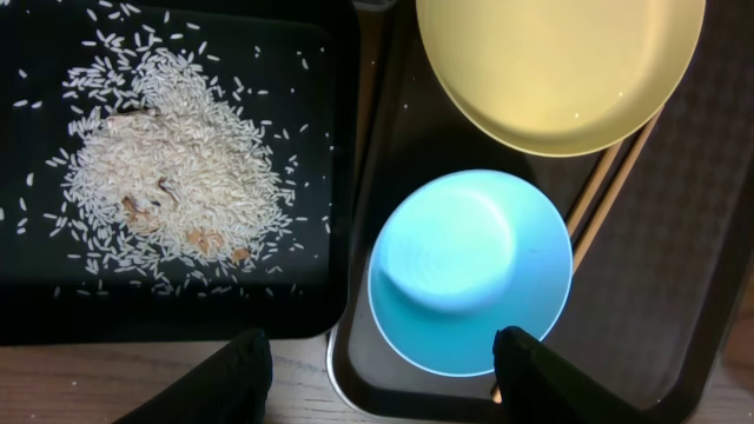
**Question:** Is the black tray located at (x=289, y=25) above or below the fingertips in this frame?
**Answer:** above

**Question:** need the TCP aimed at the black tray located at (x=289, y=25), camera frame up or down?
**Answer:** up

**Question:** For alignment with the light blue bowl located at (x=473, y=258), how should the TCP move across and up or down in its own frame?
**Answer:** right by 6.4 cm, down by 7.0 cm

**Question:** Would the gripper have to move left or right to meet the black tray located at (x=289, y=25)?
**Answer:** left

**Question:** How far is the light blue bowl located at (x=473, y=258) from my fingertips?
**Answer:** 17.6 cm

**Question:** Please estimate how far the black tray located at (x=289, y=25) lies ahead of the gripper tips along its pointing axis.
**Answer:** 17.3 cm

